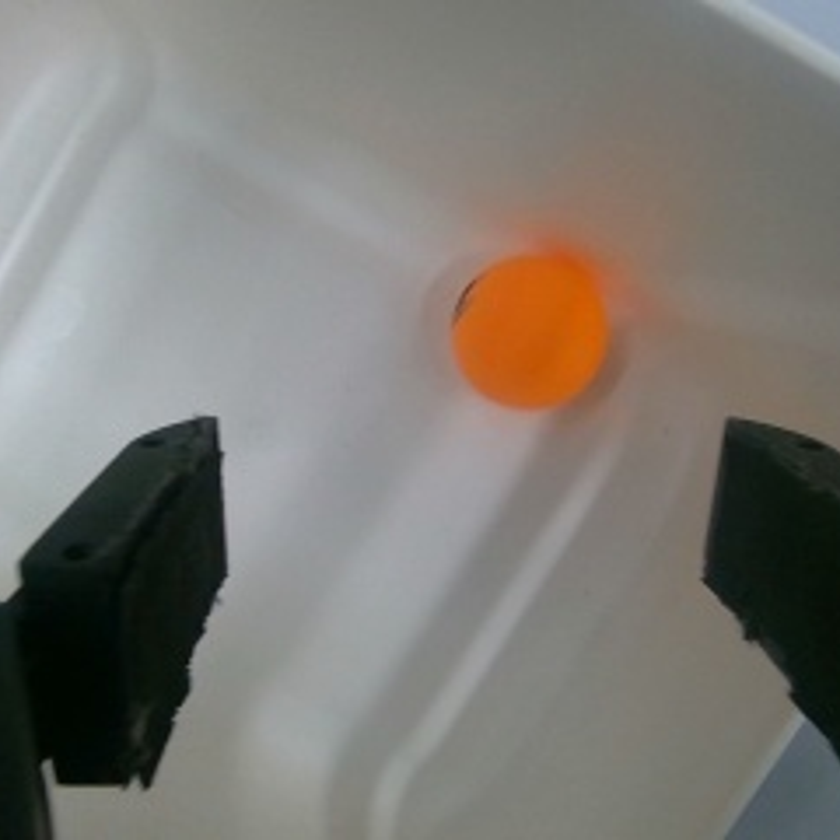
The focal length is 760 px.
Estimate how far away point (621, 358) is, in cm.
22.0
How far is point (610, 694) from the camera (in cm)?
23.1
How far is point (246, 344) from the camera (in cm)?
23.2
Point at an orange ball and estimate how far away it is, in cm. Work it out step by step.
Location: (530, 330)
Opposite edges: (453, 332), (607, 332)
Span in the image = 607 - 453 = 154 px
Real span ~ 4.1 cm
Distance from the camera = focal length * real span / span in the image = 760 * 4.1 / 154 = 20.2 cm
